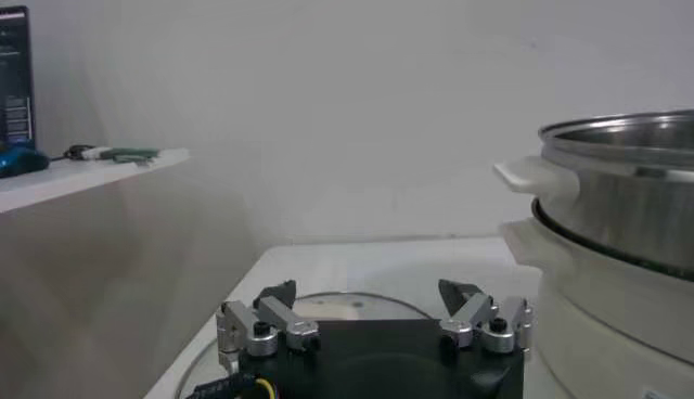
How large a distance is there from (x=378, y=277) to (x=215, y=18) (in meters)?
0.517

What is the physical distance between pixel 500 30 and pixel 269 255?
0.548m

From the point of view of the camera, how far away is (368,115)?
0.626 m

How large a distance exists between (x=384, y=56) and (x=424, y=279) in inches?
14.48

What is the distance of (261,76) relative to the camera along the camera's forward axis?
2.066 feet

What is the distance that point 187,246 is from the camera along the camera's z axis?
0.745 m

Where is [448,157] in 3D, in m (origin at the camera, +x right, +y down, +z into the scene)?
(0.174, -0.080, 0.631)

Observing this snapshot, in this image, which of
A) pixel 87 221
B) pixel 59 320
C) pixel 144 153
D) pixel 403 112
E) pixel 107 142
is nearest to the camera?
pixel 144 153

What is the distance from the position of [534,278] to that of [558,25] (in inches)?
15.43

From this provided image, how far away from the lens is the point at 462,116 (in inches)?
23.94

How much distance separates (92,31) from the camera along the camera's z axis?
644 millimetres

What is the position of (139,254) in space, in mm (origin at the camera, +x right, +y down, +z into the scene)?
(-455, 111, 762)

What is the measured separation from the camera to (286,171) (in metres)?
0.674

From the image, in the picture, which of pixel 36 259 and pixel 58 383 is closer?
pixel 36 259

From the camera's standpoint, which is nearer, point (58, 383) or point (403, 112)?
point (403, 112)

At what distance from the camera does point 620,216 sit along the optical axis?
22.2cm

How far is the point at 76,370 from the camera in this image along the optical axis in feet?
2.882

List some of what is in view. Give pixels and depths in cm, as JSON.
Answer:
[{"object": "steamer wall", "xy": [624, 184], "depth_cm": 21.6}]
